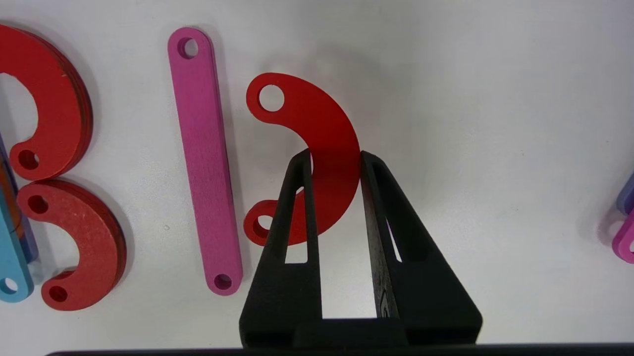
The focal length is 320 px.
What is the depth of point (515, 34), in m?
0.14
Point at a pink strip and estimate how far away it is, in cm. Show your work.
Position in the image: (194, 79)
Endpoints: (187, 27), (228, 295)
Span in the image = √((228 - 187)² + (295 - 27)²) = 271 px
Real span ≈ 13.0 cm
Distance from the camera = focal length × real span / span in the image = 320 × 13.0 / 271 = 15.4 cm
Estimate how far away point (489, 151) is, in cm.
14.9
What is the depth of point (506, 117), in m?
0.15
